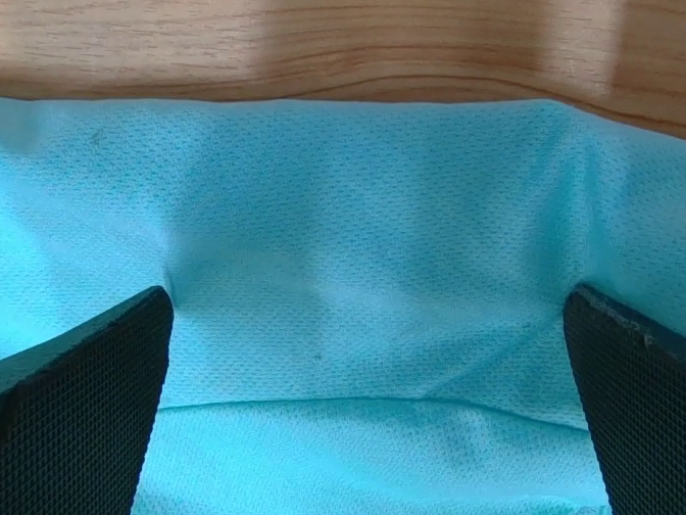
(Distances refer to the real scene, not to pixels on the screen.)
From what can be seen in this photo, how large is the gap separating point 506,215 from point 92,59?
94 millimetres

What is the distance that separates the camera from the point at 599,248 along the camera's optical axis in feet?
0.420

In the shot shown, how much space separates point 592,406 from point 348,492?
67 mm

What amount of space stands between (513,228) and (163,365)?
0.261 feet

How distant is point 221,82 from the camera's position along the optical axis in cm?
13.9

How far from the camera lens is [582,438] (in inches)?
5.91

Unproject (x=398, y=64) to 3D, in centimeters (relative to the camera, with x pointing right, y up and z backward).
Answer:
(1.1, 3.9, -13.0)

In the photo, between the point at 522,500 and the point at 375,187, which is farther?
the point at 522,500

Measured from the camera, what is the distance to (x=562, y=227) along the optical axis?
0.130 metres

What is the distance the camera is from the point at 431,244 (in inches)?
5.35

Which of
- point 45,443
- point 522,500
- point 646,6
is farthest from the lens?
point 522,500

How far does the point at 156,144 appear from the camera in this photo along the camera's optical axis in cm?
13.6

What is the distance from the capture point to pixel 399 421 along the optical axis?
155mm

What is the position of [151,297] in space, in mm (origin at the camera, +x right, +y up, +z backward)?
(-39, -8, -138)

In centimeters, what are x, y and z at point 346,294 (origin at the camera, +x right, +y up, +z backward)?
(0.1, -0.8, -14.3)

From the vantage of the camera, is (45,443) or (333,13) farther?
(333,13)

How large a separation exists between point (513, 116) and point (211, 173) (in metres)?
0.062

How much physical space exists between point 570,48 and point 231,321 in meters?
0.092

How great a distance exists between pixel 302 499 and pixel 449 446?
0.044m

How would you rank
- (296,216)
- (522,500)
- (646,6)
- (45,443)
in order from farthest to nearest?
(522,500), (296,216), (646,6), (45,443)

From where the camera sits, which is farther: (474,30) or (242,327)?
(242,327)

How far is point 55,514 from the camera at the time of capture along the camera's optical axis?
0.099 meters

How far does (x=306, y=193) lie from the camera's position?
136mm
